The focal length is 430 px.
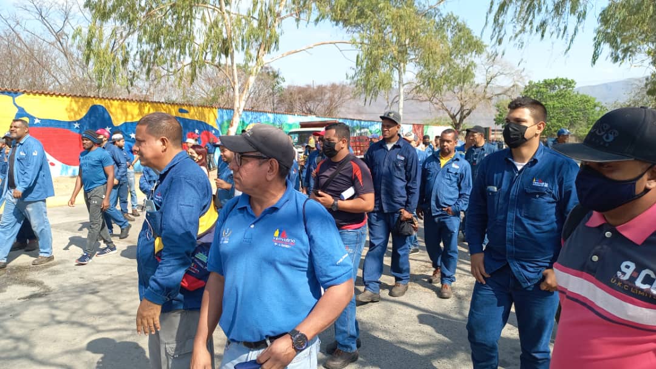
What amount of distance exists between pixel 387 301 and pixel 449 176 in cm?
181

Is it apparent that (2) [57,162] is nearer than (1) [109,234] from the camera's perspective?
No

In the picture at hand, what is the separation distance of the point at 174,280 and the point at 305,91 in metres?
47.6

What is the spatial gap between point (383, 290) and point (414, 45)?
15883 mm

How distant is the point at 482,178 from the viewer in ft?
9.73

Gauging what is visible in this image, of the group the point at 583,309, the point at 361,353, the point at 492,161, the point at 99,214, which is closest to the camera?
the point at 583,309

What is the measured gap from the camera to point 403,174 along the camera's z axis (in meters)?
5.17

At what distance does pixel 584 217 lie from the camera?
1808 mm

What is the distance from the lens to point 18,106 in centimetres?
1317

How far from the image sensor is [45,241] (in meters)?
6.46

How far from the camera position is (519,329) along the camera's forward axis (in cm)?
279

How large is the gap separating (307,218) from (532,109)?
1864 mm

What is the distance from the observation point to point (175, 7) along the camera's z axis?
1448cm

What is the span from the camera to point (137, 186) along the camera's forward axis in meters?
15.0

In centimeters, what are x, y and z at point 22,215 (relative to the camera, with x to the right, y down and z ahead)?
(-445, 46, 630)

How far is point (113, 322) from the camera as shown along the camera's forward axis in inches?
176

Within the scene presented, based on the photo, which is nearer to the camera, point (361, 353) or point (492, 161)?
point (492, 161)

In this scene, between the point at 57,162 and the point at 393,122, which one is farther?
the point at 57,162

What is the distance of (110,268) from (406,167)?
4487 mm

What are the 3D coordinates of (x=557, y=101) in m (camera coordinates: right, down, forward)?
(36.24, -13.17, 68.25)

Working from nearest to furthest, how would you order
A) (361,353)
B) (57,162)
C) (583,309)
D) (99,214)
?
(583,309) → (361,353) → (99,214) → (57,162)

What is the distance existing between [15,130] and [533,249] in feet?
21.3

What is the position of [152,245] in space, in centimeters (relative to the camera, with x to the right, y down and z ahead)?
(-98, 34, 242)
